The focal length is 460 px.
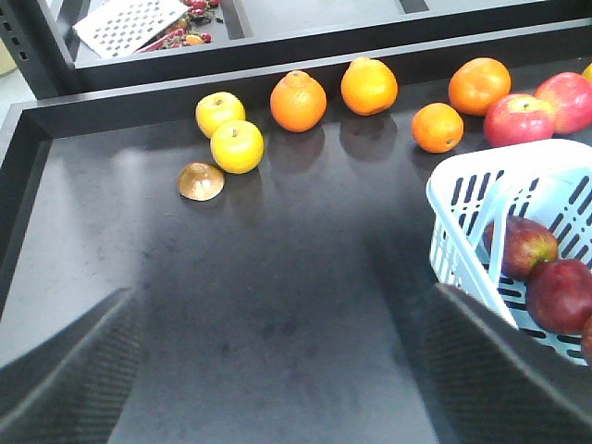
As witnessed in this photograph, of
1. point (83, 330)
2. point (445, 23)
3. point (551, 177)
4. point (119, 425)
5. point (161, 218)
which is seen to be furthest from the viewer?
point (445, 23)

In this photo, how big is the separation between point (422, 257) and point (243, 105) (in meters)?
0.418

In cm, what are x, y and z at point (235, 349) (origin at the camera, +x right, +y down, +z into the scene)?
(-5.8, 16.8, 52.8)

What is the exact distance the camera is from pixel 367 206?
658 mm

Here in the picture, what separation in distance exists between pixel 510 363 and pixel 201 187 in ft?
2.051

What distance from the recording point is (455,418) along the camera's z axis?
0.107m

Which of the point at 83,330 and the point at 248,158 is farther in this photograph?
the point at 248,158

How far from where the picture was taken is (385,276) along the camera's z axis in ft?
1.906

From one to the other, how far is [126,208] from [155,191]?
5.0 centimetres

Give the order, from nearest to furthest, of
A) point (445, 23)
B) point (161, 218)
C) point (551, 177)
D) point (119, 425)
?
point (119, 425), point (551, 177), point (161, 218), point (445, 23)

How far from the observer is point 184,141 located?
78.1cm

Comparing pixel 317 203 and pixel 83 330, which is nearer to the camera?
pixel 83 330

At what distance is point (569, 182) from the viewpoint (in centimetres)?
52.3

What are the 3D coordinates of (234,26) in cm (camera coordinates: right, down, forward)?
(-11.5, -39.7, 102.6)

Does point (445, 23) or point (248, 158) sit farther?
point (445, 23)

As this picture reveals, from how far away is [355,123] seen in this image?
2.562 ft

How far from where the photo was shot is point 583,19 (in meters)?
0.823

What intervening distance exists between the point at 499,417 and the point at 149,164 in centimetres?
71.8

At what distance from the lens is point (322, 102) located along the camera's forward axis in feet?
2.443

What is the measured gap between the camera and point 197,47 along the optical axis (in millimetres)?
846

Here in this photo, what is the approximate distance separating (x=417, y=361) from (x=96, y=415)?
0.468 m

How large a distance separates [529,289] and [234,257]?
354 millimetres

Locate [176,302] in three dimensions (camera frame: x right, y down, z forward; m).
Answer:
(-0.137, 0.124, 0.572)
